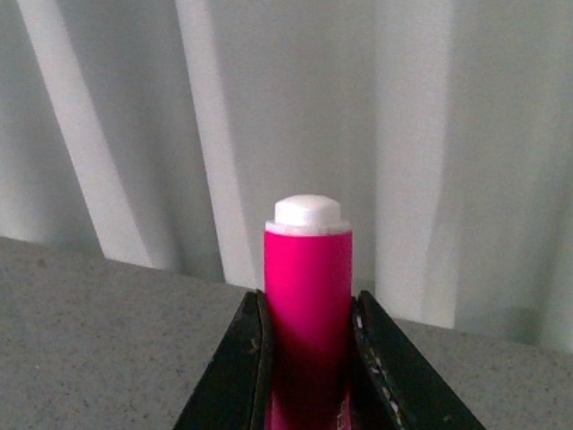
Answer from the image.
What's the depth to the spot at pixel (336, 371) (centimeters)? roughly 9.3 cm
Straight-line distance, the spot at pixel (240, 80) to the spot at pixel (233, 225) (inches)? roughly 5.3 in
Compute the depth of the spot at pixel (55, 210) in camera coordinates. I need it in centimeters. roughly 59.2 cm
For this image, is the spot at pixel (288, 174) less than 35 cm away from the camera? no
